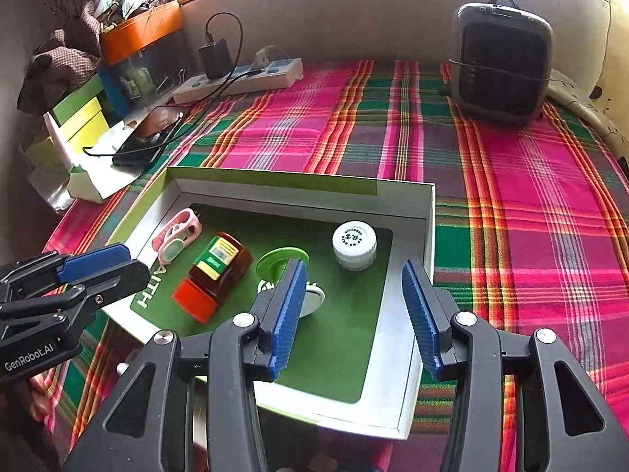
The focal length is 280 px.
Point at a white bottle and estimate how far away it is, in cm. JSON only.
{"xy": [354, 245], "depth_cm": 16.6}
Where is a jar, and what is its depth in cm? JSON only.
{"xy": [216, 278], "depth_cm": 14.9}
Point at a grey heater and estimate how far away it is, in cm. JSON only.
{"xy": [500, 72], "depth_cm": 24.7}
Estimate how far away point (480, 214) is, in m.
0.20
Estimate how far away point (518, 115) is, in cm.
26.7
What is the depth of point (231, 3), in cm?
45.2
